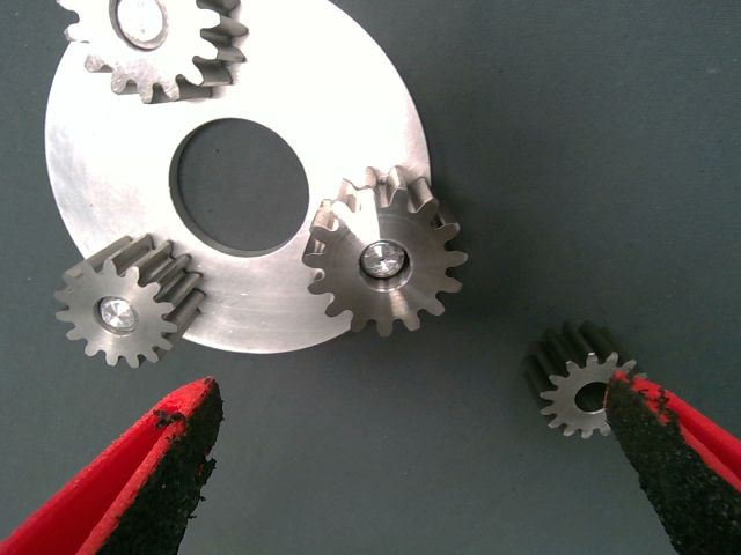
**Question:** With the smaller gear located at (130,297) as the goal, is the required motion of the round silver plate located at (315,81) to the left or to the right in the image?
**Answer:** left

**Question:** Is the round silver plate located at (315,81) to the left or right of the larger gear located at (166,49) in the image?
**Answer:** right

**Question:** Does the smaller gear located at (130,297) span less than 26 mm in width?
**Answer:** No.

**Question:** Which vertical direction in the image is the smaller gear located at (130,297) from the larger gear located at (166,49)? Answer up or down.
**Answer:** down

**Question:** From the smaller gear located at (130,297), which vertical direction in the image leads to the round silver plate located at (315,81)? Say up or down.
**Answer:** up

